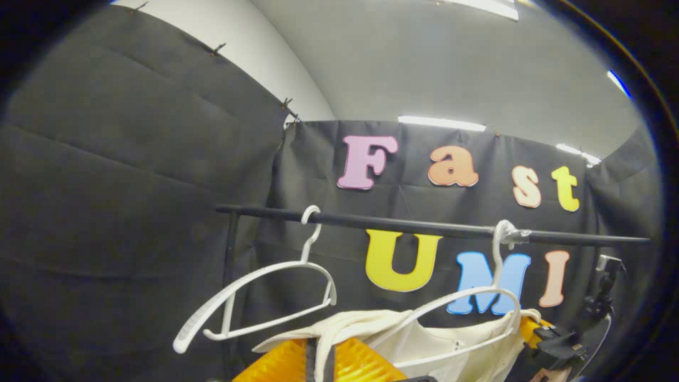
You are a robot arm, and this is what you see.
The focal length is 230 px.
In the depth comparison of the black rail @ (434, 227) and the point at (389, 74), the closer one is the black rail @ (434, 227).
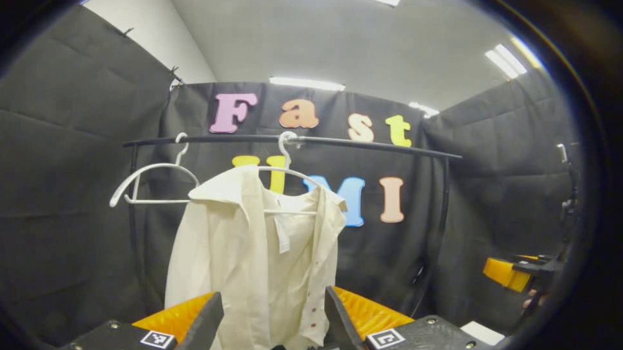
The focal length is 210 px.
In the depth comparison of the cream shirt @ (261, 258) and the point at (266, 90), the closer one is the cream shirt @ (261, 258).
